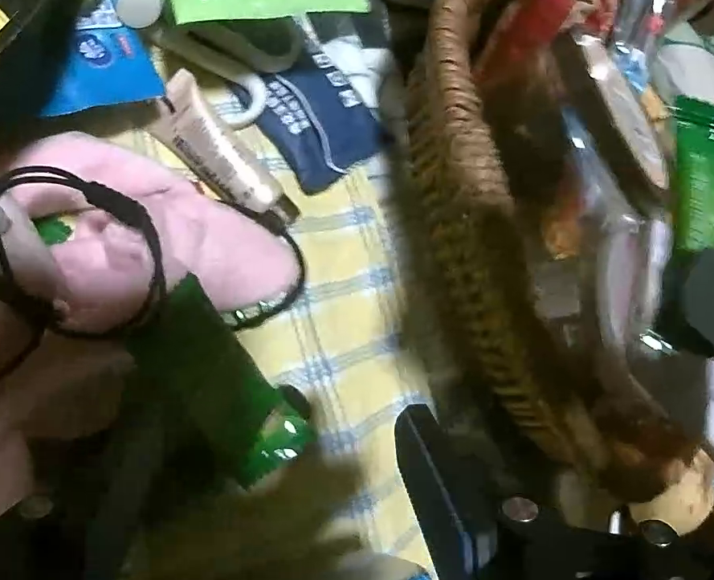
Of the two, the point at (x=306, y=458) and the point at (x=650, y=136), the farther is the point at (x=650, y=136).
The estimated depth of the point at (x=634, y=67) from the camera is 10.5 inches.
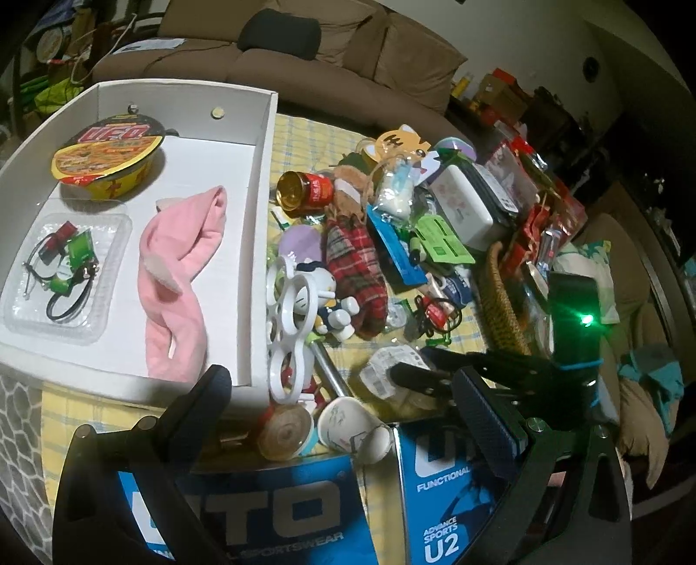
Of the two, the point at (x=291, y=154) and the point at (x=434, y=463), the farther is the point at (x=291, y=154).
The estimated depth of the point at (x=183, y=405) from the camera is 2.8 inches.
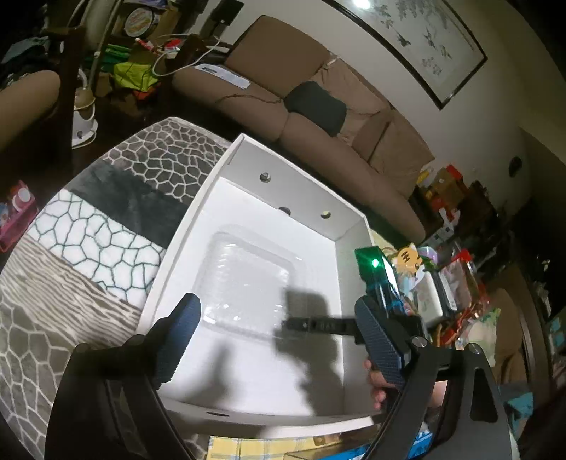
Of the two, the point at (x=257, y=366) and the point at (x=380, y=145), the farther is the point at (x=380, y=145).
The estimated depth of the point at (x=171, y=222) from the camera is 11.7 inches.
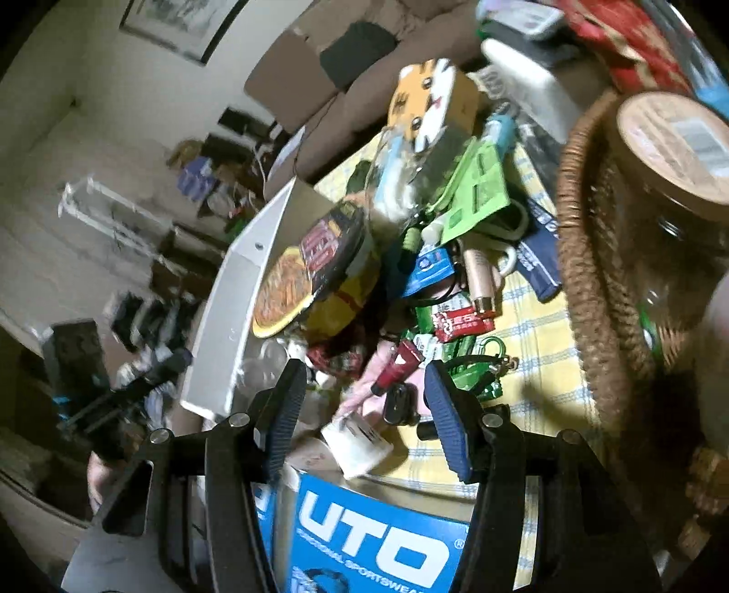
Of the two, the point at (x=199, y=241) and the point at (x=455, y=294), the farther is the point at (x=199, y=241).
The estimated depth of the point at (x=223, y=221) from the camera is 80.0 inches.
